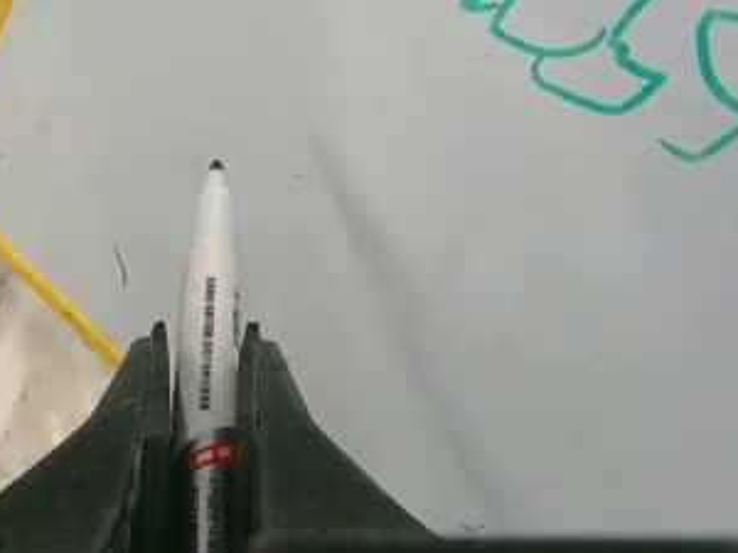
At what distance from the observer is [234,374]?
0.14 meters

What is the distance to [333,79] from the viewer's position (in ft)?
0.86

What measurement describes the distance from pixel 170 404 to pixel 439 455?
0.549 ft

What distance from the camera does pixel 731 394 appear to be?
0.25 m

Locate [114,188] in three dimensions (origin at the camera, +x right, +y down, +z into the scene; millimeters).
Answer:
(-80, -28, 295)

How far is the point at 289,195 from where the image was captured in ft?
0.91

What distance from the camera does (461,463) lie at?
28.2 centimetres

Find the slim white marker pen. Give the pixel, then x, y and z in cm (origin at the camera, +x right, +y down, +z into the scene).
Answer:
(205, 288), at (-2.7, 0.2, 15.6)

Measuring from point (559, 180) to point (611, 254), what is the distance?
23 millimetres

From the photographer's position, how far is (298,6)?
25.9 cm

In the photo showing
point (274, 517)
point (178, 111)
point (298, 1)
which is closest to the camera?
point (274, 517)

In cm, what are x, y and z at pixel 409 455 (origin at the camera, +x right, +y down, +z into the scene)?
(1.1, 5.2, 28.6)

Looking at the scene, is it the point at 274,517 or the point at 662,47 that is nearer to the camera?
the point at 274,517

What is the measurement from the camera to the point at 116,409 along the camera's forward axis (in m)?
0.12

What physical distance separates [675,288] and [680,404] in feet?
0.10

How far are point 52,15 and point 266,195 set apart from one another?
0.09 m

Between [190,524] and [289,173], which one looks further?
[289,173]

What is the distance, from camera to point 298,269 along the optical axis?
0.28m
